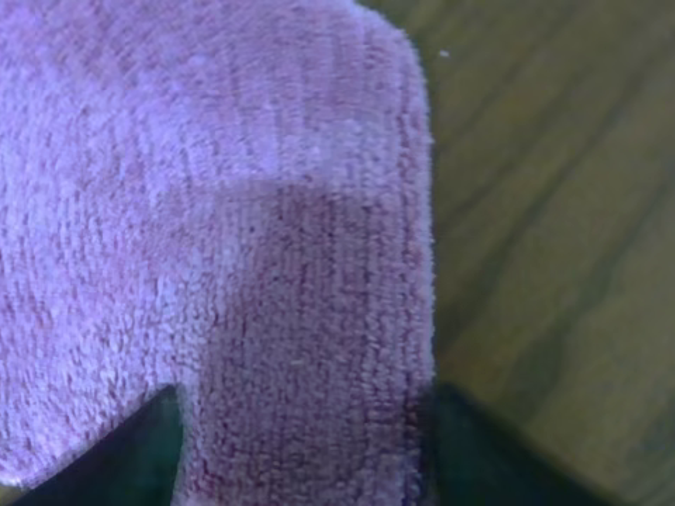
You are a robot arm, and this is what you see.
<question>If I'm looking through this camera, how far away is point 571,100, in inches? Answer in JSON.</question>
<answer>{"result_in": 4.4}</answer>
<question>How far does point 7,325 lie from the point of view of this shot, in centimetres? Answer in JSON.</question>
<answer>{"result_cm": 10.7}</answer>
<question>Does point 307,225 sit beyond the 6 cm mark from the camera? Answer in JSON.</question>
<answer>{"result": true}</answer>
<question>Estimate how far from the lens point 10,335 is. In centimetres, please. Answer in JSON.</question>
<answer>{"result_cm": 10.7}</answer>
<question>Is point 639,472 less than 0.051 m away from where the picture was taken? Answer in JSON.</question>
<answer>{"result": false}</answer>
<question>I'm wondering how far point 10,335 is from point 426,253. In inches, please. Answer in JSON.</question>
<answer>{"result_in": 4.1}</answer>
